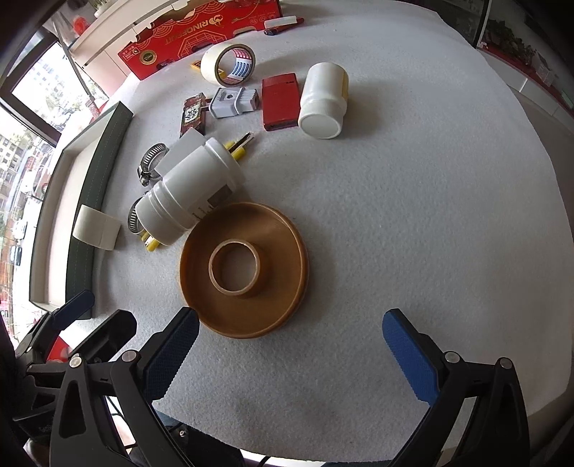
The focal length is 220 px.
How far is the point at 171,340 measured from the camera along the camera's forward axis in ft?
0.251

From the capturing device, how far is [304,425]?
12.8 cm

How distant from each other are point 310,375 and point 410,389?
0.077 m

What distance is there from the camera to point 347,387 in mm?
131

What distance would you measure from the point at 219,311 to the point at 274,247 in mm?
61

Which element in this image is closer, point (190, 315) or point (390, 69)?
point (190, 315)

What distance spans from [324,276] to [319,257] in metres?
0.015

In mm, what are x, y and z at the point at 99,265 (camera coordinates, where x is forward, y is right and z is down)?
(189, -225, 23)

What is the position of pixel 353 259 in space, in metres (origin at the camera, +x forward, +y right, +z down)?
(0.153, 0.046, 0.009)

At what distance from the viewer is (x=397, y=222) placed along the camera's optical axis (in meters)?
0.151

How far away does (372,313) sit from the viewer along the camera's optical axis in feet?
0.463

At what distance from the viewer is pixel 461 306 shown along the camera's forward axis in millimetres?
125

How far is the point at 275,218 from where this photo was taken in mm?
154

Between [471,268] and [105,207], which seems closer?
[471,268]

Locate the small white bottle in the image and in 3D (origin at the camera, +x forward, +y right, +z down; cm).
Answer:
(323, 104), at (14.4, 2.6, -10.9)

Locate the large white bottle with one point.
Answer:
[188, 196]

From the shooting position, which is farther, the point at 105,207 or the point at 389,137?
the point at 105,207

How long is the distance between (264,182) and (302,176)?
33 mm

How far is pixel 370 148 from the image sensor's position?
170 millimetres

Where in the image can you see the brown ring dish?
(244,273)
